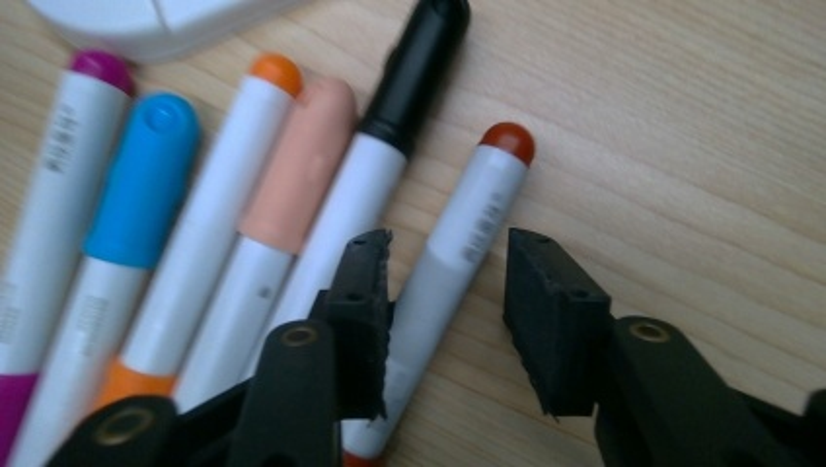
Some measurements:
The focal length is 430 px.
Can u tell how long the thicker blue-capped marker near (147, 179) is
0.047 metres
Tell me how far into the scene the orange marker near (145, 368) sits, measured from the camera.
0.106 metres
